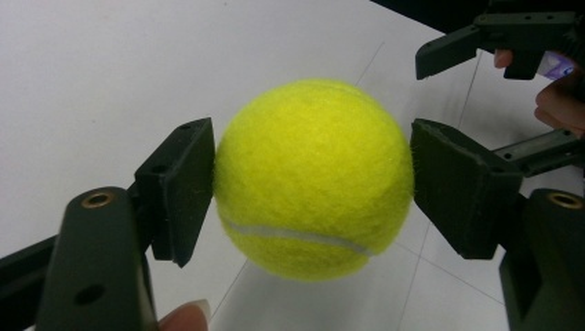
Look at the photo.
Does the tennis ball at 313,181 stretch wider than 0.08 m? no
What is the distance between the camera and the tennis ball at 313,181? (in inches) 2.7 in
